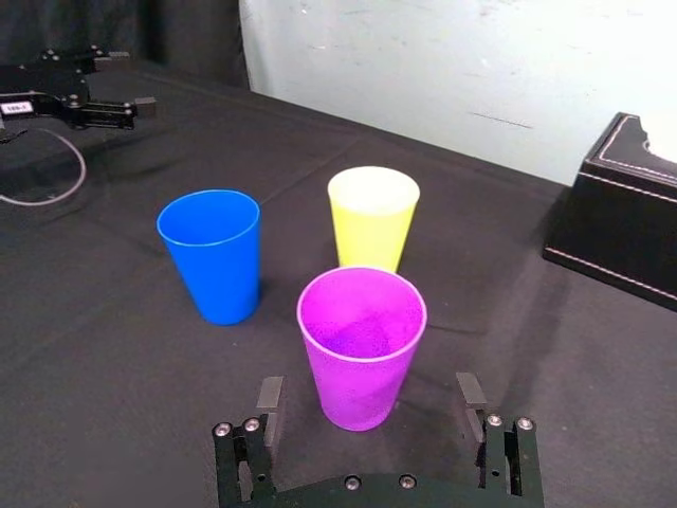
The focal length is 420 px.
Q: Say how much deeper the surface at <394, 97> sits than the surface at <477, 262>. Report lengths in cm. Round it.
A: 47 cm
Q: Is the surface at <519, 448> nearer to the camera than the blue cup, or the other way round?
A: The surface at <519, 448>
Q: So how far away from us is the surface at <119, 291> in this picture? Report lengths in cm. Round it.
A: 33 cm
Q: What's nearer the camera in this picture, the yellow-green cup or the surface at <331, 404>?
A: The surface at <331, 404>
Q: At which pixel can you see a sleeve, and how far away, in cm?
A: I can't see the sleeve here.
